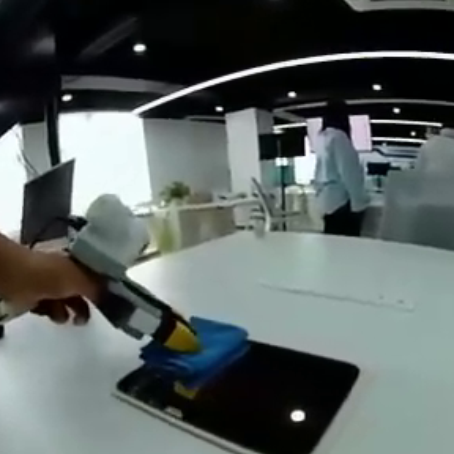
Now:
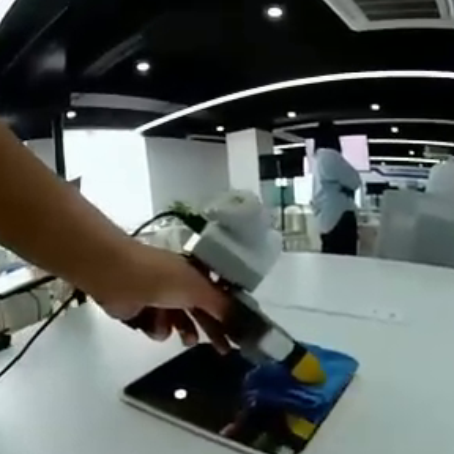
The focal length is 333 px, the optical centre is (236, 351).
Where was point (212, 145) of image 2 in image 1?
[211, 126]
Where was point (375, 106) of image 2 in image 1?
[377, 86]
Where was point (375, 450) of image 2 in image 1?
[387, 451]
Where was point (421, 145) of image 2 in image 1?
[423, 127]
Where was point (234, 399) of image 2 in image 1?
[235, 394]
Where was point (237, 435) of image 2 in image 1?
[239, 437]
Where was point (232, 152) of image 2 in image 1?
[231, 132]
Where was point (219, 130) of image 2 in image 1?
[218, 110]
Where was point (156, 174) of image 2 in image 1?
[154, 154]
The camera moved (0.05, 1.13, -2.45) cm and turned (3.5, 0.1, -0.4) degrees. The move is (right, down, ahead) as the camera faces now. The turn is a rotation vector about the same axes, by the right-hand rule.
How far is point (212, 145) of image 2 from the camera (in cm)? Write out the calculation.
In image 1: (211, 126)
Lens distortion: too large to triangulate
Estimated depth ≈ 572.8 cm
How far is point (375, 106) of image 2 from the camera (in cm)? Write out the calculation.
In image 1: (377, 86)
Lens distortion: too large to triangulate
Estimated depth ≈ 381.3 cm
